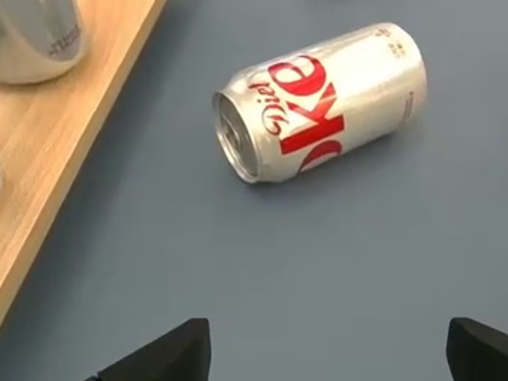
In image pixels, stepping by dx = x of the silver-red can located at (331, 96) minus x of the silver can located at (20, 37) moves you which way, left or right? right
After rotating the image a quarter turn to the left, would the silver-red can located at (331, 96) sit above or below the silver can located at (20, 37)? above
